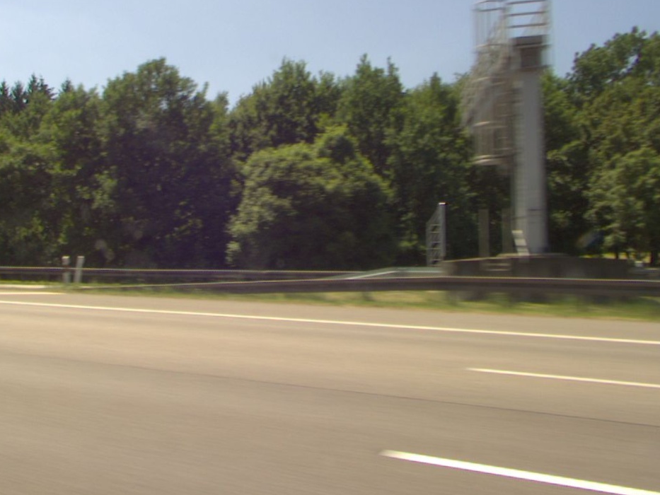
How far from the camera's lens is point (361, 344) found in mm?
10714

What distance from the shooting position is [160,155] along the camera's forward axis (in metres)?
35.6

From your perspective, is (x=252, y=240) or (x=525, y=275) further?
(x=252, y=240)

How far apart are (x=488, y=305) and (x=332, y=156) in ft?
69.8

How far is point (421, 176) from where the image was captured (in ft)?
145

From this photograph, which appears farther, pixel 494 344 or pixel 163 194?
pixel 163 194

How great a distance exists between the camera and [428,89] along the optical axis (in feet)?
194

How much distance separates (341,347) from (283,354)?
1.17 meters

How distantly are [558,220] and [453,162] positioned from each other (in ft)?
32.6

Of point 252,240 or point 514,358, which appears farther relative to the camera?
point 252,240

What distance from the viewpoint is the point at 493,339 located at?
38.0ft

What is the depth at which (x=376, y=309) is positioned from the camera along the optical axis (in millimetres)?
16507

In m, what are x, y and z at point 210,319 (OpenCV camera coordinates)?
(-2.37, 1.38, 13.57)

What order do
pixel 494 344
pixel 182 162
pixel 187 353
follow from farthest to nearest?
pixel 182 162
pixel 494 344
pixel 187 353

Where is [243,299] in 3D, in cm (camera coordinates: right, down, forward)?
(-226, 130, 1796)

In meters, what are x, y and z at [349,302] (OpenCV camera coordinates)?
(0.41, 1.28, 17.34)

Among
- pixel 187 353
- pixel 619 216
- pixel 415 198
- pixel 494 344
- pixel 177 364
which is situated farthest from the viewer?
pixel 415 198

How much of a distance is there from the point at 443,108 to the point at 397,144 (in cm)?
711

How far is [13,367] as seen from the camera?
7763 mm

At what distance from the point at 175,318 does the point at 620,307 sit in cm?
926

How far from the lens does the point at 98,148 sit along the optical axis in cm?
3784

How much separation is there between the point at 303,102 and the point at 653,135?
23.1 metres

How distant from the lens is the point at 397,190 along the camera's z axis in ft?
146
